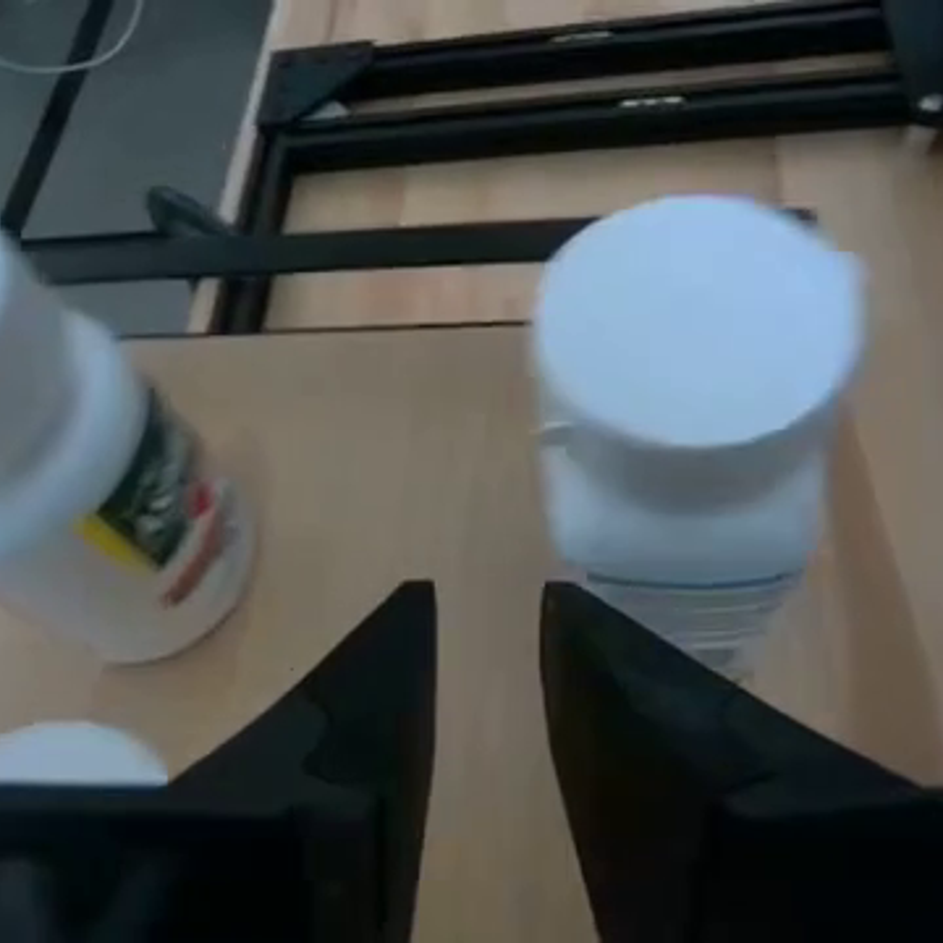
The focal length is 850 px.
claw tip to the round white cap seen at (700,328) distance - 0.04 m
